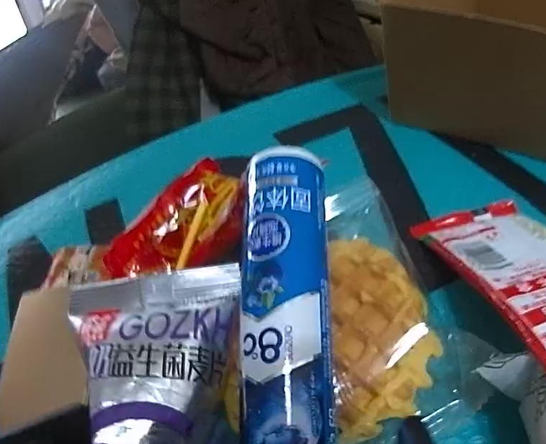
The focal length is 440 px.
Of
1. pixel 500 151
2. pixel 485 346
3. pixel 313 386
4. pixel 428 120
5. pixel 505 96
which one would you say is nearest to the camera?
pixel 313 386

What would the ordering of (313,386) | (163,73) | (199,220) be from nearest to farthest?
(313,386) < (199,220) < (163,73)

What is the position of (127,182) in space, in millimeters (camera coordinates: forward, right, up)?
(296, -100, 30)

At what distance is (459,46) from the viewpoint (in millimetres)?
219

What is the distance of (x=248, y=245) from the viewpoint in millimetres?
139

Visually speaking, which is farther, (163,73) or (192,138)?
(163,73)

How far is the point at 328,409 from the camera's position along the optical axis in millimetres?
111

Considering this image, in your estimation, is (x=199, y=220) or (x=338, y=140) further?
(x=338, y=140)

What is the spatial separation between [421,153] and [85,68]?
1.658 meters

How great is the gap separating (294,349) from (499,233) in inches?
4.46

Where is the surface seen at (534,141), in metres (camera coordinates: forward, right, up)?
(0.228, 0.151, 0.054)

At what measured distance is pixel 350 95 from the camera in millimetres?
330

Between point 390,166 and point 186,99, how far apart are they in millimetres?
577

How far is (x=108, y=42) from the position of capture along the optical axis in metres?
1.470

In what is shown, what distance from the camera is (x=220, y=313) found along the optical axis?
0.144 meters

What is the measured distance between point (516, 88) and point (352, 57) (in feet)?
2.213

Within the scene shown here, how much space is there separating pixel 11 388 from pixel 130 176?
181 millimetres

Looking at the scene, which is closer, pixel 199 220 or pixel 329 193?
pixel 199 220

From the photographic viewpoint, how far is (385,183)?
243mm

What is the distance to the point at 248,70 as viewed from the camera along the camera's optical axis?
0.776 m

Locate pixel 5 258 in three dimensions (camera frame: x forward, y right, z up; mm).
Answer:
(261, -181, -16)

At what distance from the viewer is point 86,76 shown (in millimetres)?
1582

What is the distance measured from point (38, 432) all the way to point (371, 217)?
0.156 meters
